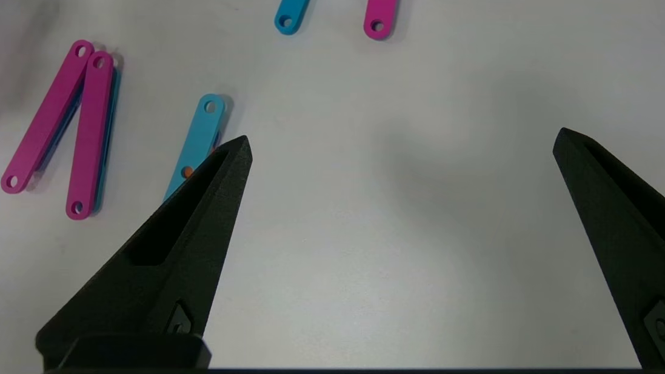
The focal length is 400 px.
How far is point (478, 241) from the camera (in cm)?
25.7
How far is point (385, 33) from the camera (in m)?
0.276
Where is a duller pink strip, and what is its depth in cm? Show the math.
Location: (96, 96)
Opposite edges: (78, 220), (103, 52)
Apparent span = √((103 - 78)² + (220 - 52)²) = 170 px
True span ≈ 12.9 cm
Depth = focal length × true span / apparent span = 400 × 12.9 / 170 = 30.4 cm
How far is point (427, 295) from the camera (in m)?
0.256
